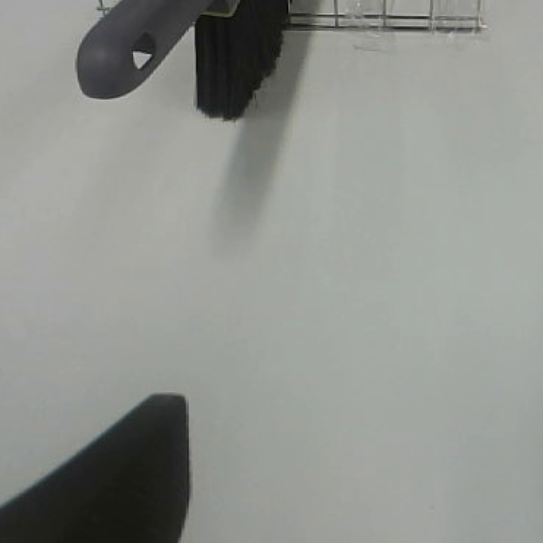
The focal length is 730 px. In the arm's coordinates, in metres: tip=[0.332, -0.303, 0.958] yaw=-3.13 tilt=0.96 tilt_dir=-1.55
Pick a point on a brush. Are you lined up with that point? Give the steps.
Brush: pixel (173, 9)
Going straight down, the gripper lands: below the image
Gap right in the image: about -0.095 m
Gap up in the image: about 0.258 m
Image right, in the arm's axes = (cos(yaw), sin(yaw)) = (cos(-3.13), sin(-3.13)) = (-1.000, -0.012)
Image up, in the arm's axes = (-sin(yaw), cos(yaw)) = (0.012, -1.000)
Move = gap right * image right + gap up * image up = -0.095 * (-1.000, -0.012) + 0.258 * (0.012, -1.000) = (0.098, -0.257) m
New position = tip + move = (0.332, -0.303) + (0.098, -0.257) = (0.430, -0.560) m
Length of the move = sqrt(0.098^2 + (-0.257)^2) = 0.275 m
Lined up (within 0.02 m)? 0.275 >= 0.02, so no
